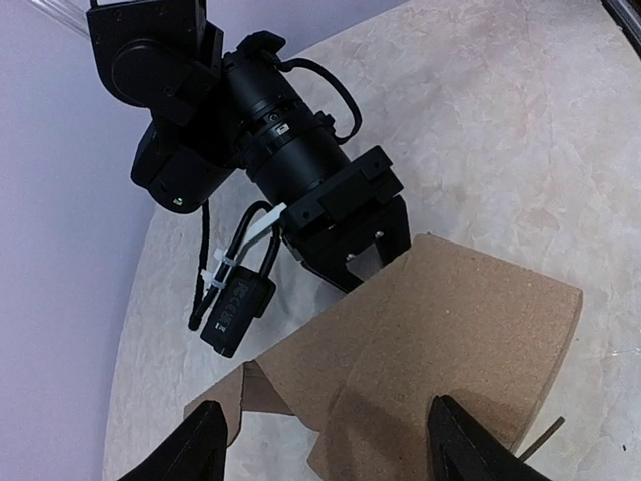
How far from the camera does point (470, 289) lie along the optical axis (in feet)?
0.34

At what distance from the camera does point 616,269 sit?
6.26 inches

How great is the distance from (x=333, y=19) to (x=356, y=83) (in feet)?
0.65

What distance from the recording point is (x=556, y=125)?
0.697 feet

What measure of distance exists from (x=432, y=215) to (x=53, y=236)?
0.54 metres

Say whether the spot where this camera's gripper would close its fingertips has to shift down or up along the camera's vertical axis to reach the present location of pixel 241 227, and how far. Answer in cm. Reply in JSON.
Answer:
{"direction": "up", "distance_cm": 5.8}

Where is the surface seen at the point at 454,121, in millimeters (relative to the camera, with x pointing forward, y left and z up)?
(272, -111, 100)

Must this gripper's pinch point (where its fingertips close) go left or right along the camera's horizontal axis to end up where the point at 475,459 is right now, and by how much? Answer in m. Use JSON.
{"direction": "right", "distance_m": 0.032}

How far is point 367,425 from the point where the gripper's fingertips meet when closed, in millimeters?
25

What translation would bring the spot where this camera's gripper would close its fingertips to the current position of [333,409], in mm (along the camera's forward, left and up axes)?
(29, -3, -12)

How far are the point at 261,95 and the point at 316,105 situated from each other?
22.0cm

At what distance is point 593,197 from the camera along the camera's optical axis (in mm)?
181

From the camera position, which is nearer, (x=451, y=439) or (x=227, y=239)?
(x=451, y=439)

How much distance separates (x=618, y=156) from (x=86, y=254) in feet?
2.21

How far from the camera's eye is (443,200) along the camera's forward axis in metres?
0.25

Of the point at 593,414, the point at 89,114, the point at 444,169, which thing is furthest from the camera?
the point at 89,114

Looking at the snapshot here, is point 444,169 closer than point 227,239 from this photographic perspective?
Yes

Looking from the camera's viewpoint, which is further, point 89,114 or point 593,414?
point 89,114

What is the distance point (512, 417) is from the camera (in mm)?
79

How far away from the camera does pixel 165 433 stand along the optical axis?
0.35 meters

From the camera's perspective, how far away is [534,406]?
3.00 inches

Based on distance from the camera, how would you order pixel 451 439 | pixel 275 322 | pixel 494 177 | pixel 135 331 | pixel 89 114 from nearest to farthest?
pixel 451 439
pixel 494 177
pixel 275 322
pixel 135 331
pixel 89 114

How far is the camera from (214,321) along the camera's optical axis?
0.20 meters

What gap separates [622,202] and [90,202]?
2.217 ft

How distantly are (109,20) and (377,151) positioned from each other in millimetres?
153

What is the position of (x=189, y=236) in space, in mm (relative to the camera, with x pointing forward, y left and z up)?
(464, 181, 6)

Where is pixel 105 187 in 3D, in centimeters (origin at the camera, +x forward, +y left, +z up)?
(53.4, 37.7, 9.3)
